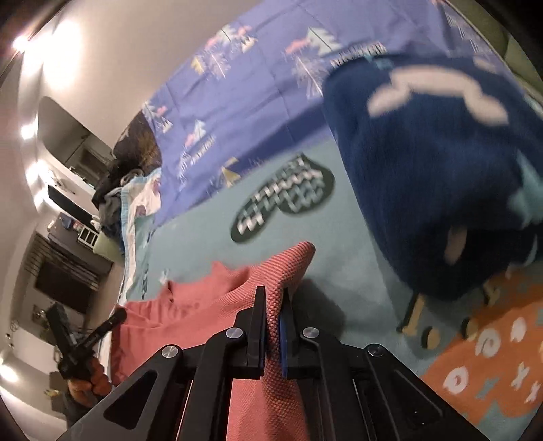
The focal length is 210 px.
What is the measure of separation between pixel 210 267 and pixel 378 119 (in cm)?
23.9

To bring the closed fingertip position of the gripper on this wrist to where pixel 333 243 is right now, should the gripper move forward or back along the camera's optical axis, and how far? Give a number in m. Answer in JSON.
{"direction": "forward", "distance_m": 0.042}

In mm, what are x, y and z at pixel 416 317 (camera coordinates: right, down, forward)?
(91, 49, 104)

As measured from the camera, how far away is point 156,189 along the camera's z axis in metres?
0.90

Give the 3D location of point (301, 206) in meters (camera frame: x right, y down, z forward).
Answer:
(0.030, -0.034, 0.216)

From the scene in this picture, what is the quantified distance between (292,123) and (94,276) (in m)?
4.45

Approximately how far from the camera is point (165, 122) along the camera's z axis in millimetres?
826

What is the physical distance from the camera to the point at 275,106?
1.485ft

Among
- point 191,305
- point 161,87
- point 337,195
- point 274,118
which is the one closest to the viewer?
point 337,195

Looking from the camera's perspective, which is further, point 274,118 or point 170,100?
point 170,100

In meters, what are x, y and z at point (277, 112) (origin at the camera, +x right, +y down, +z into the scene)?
(0.010, -0.312, 0.446)

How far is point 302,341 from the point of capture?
2.92 inches

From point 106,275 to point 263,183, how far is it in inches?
166.16

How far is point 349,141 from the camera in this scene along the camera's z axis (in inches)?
4.89

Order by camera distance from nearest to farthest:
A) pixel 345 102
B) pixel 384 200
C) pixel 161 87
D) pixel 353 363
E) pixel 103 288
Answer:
pixel 353 363
pixel 384 200
pixel 345 102
pixel 161 87
pixel 103 288

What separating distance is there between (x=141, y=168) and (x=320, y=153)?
45.85 inches

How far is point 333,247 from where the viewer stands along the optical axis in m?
0.17

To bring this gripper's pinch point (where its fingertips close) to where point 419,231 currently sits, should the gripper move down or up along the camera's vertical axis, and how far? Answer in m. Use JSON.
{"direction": "up", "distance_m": 0.040}

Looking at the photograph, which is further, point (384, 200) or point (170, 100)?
point (170, 100)

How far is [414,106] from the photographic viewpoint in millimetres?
69

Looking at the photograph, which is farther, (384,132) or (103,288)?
(103,288)

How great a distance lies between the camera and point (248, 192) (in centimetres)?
30.5

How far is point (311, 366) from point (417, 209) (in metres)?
0.07

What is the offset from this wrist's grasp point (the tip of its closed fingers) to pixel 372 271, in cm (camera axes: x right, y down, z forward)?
(7.1, -1.3, 1.0)

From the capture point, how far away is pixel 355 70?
14.2 centimetres

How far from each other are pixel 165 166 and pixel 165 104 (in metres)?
0.33

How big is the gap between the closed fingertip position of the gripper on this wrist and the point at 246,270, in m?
0.08
